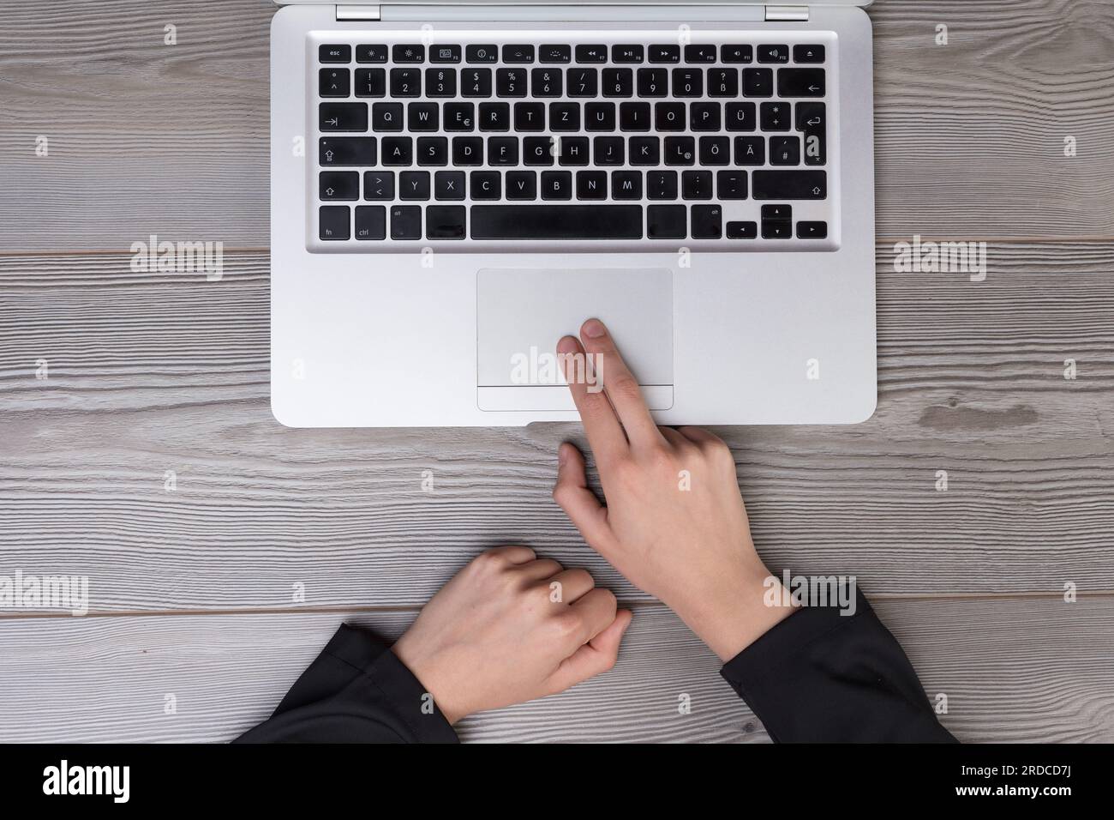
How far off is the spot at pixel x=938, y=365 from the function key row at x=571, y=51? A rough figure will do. Roughly 0.27 m.
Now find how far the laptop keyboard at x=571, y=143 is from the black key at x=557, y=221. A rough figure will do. Roughly 0.04 m.
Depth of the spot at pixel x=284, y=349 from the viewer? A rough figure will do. Roughly 0.43 m.
